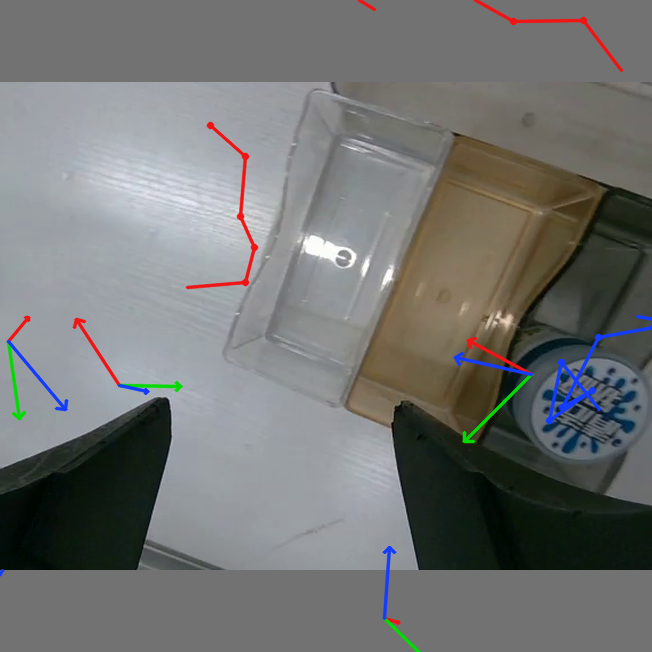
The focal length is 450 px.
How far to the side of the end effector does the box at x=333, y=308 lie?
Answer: right: 3.0 cm
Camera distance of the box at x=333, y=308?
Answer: about 32.0 cm
